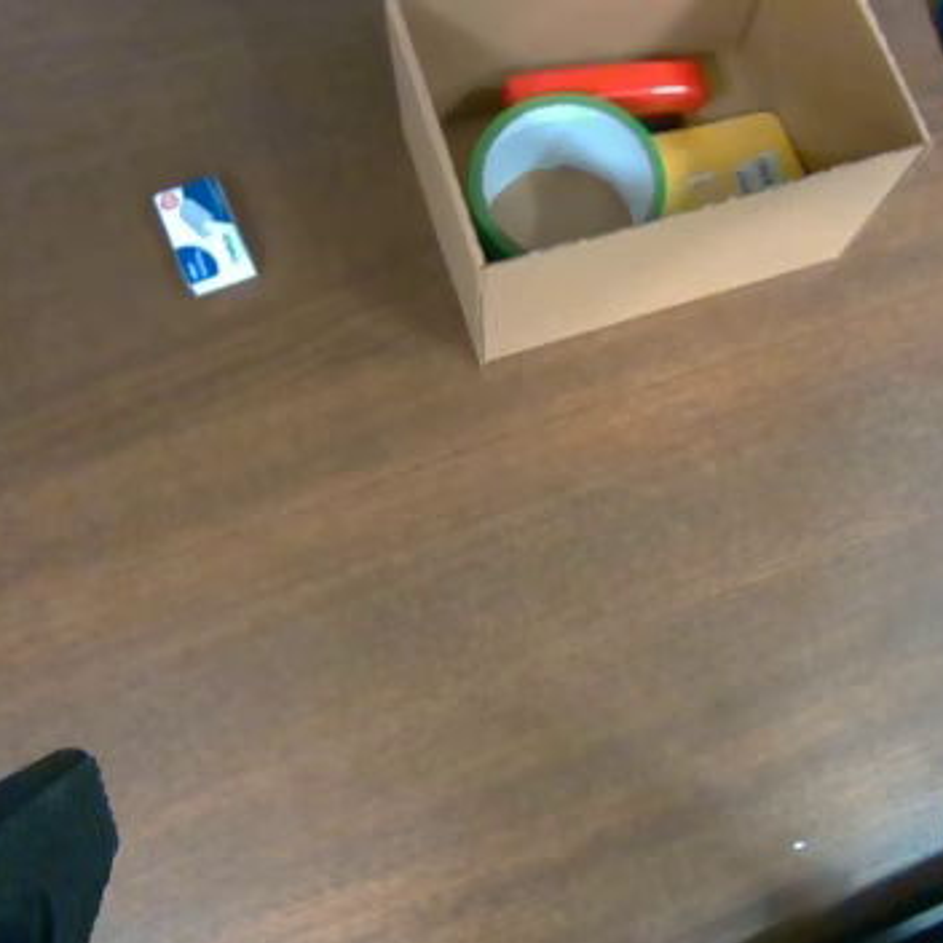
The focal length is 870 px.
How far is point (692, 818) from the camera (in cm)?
38.2
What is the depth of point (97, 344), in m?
0.414
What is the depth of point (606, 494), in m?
0.411
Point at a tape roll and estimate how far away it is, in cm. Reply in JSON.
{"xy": [571, 132], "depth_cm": 41.2}
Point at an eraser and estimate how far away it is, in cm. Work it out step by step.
Location: (202, 229)
Edge pixels: (172, 249), (234, 224)
Span in pixels = √((234 - 172)² + (249 - 224)²) = 67 px
Actual span ≈ 3.1 cm
Depth = focal length · actual span / span in pixels = 870 · 3.1 / 67 = 40.3 cm
